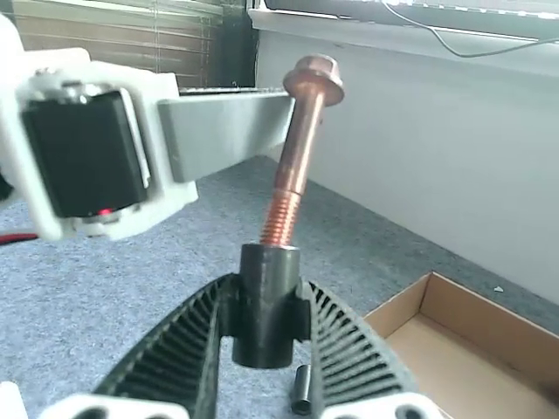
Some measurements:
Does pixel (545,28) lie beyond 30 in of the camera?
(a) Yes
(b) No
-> (b)
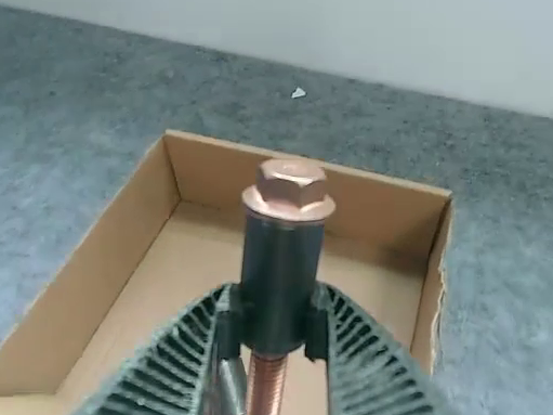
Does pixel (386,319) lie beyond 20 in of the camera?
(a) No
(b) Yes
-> (a)
